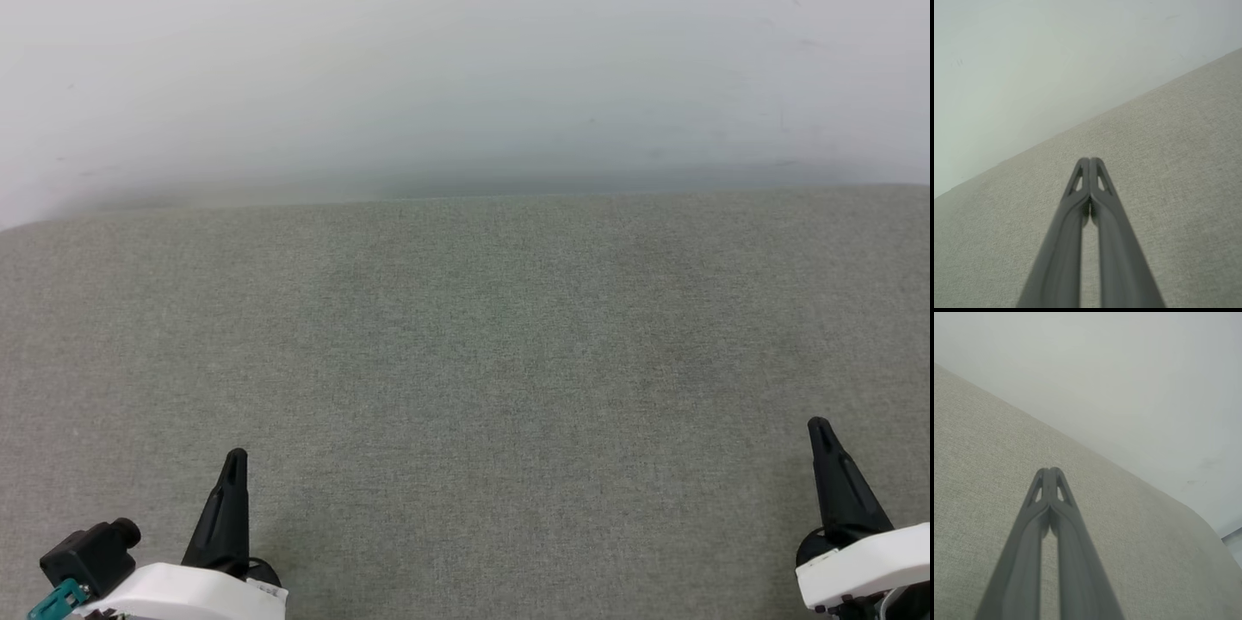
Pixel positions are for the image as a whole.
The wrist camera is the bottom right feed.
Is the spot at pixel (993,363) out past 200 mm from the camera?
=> Yes.
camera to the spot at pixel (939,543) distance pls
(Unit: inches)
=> 6.0
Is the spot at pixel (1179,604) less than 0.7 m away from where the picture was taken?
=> Yes.
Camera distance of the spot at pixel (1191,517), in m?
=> 0.582
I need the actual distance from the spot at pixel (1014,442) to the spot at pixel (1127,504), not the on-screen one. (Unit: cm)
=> 22.8
